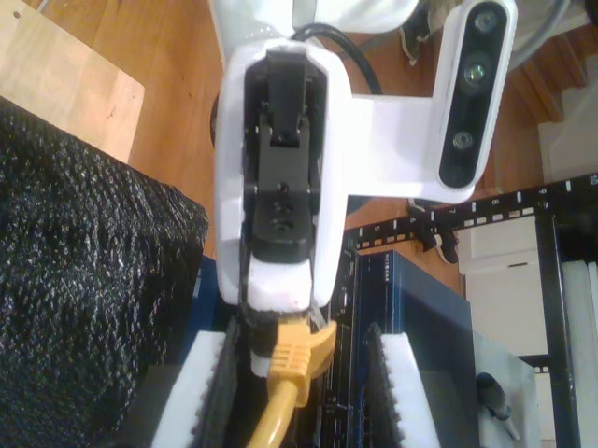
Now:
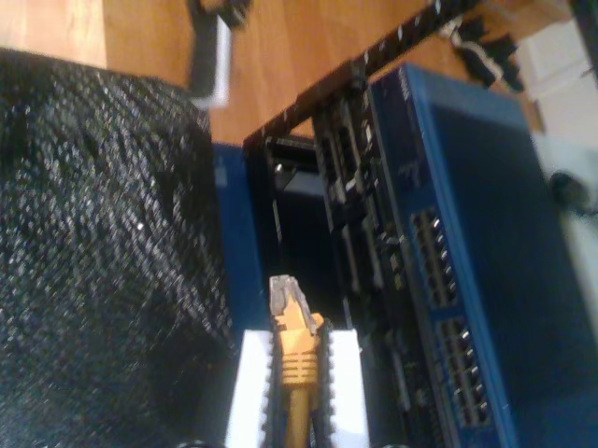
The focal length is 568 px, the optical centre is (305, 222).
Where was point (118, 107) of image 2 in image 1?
[136, 208]
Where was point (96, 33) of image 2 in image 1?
[128, 128]
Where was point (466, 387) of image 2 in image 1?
out of view
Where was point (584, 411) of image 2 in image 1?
out of view
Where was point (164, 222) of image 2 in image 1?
[138, 325]
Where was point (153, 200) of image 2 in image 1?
[136, 300]
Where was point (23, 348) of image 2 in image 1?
out of view
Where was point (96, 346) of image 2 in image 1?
[42, 430]
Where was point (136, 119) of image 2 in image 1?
[148, 223]
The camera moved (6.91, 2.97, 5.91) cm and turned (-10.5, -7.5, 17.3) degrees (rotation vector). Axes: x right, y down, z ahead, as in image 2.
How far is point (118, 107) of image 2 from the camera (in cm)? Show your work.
Match in image 1: (136, 208)
Lens distortion: small
Corrected for the turn = (136, 208) rotated by (10.5, 7.5, -17.3) degrees = (200, 145)
Parallax in x = 200 - 118 = 82 px
Pixels from centre = 200 - 305 = -105 px
Depth = (focal length * move right - pixels from centre * move ahead) / parallax = (568 * 6.91 - (-105) * 5.91) / 82 = (3924.88 - (-620.55)) / 82 = 4545.43 / 82 = 55.4 cm
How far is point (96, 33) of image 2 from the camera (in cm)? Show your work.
Match in image 1: (128, 128)
Lens distortion: small
Corrected for the turn = (128, 128) rotated by (10.5, 7.5, -17.3) degrees = (165, 71)
Parallax in x = 165 - 96 = 69 px
Pixels from centre = 165 - 305 = -140 px
Depth = (focal length * move right - pixels from centre * move ahead) / parallax = (568 * 6.91 - (-140) * 5.91) / 69 = (3924.88 - (-827.4)) / 69 = 4752.28 / 69 = 68.9 cm
